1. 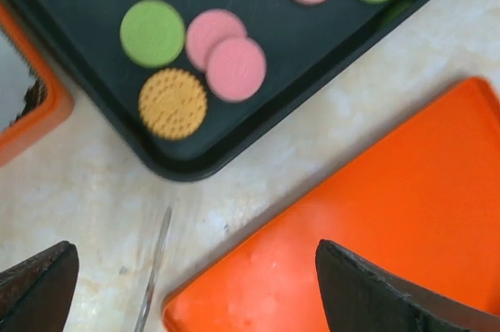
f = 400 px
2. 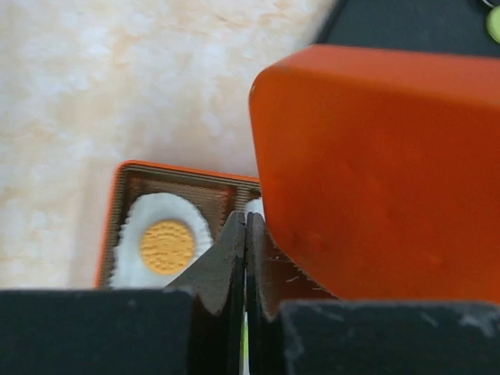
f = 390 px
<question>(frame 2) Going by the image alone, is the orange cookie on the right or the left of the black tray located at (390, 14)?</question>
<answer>left</answer>
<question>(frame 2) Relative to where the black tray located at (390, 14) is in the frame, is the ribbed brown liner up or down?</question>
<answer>down</answer>
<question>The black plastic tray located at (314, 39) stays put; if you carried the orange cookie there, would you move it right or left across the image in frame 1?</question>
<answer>right</answer>
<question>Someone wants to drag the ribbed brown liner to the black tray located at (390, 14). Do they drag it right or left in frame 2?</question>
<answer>right</answer>
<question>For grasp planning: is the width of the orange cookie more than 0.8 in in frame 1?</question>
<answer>Yes.</answer>
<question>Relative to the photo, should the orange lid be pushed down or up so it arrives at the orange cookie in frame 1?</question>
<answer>up</answer>
